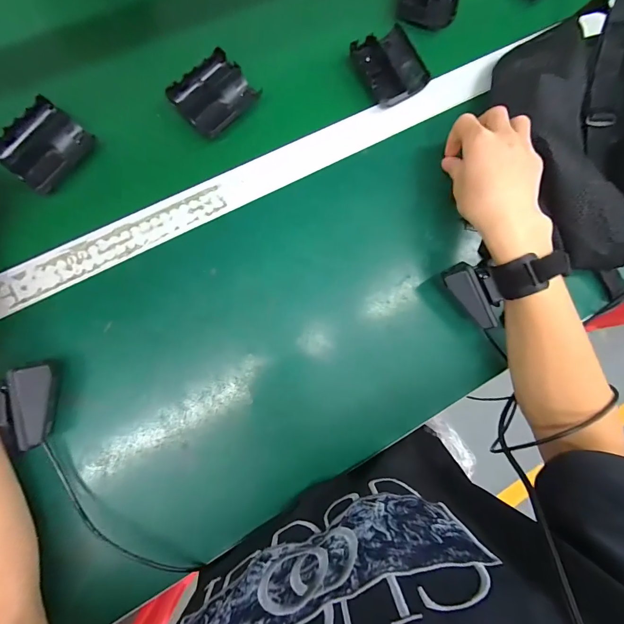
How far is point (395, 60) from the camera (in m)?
0.389
